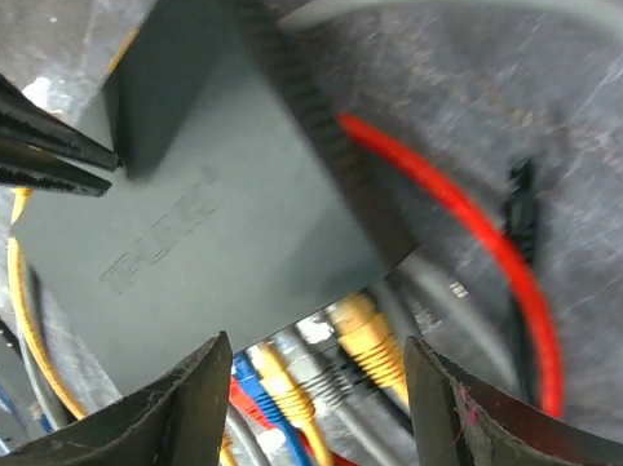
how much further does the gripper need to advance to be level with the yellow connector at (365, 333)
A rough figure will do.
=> 1 cm.
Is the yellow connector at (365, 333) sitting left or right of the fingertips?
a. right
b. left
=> a. right
